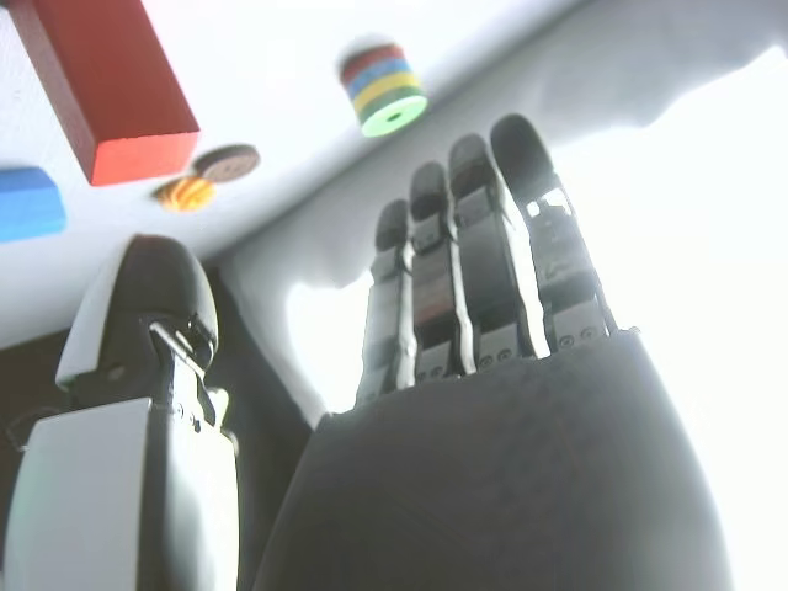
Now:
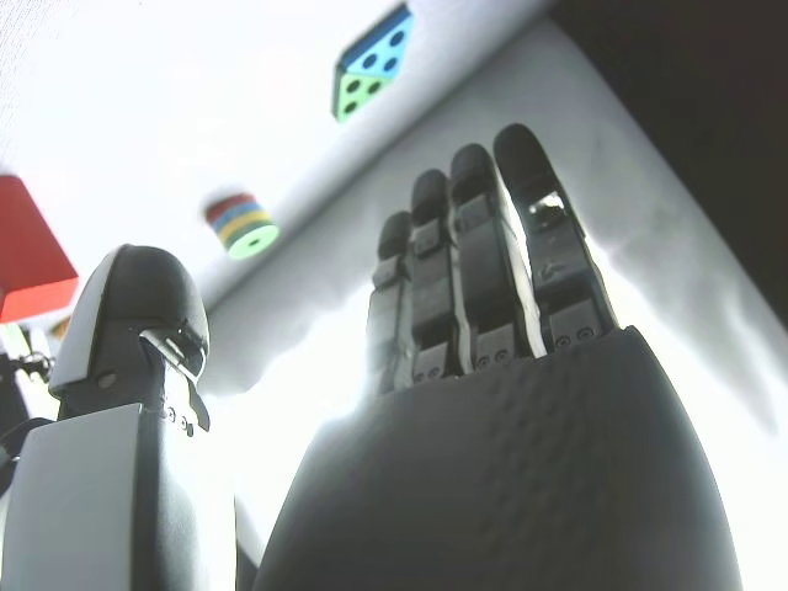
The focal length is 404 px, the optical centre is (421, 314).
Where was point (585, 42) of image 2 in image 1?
out of view
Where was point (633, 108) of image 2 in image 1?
out of view
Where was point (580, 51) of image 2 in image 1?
out of view
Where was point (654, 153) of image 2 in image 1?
out of view
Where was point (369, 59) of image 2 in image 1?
out of view
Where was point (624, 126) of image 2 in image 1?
out of view
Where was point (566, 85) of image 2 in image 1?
out of view
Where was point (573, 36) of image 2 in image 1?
out of view
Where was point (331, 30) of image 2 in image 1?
out of view
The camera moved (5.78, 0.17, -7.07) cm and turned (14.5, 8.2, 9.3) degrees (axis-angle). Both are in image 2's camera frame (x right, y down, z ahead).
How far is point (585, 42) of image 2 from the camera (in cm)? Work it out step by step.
In image 1: out of view, so can't triangulate
Depth by eye ≈ 27.8 cm
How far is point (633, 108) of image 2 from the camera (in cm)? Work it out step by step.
In image 1: out of view, so can't triangulate
Depth by eye ≈ 27.9 cm
